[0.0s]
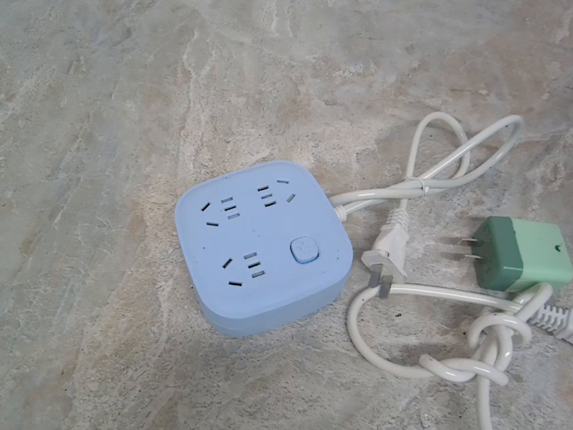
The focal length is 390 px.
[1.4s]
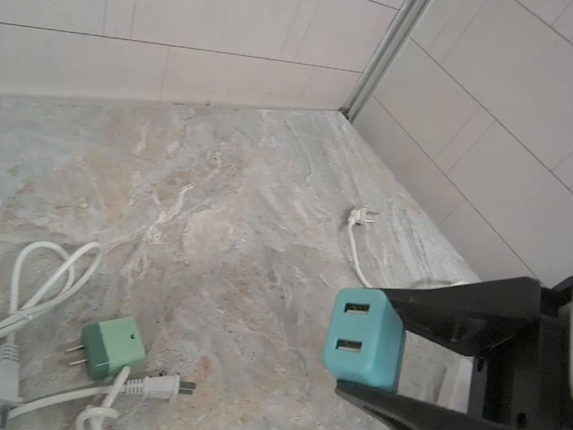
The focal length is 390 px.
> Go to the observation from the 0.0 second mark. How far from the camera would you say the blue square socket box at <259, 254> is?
Approx. 9.0in.
